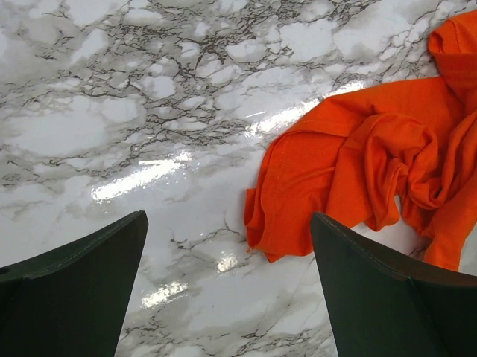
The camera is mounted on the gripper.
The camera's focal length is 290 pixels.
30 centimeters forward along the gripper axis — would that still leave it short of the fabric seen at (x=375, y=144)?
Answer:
no
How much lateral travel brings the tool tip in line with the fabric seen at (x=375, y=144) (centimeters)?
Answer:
13.9 to the right
